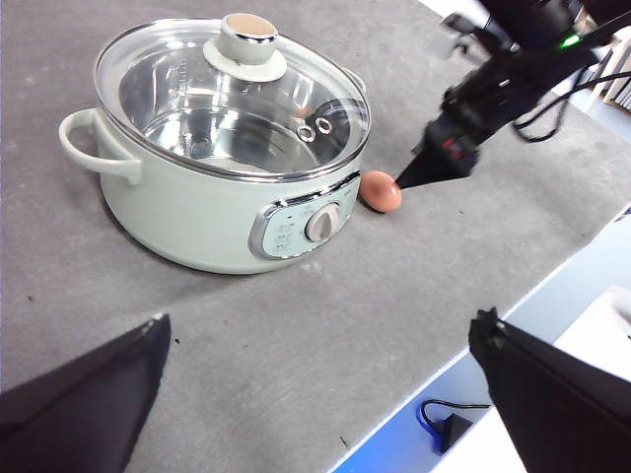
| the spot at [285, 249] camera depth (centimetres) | 39 |
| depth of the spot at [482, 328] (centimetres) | 13 |
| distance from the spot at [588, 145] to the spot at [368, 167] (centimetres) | 47 |
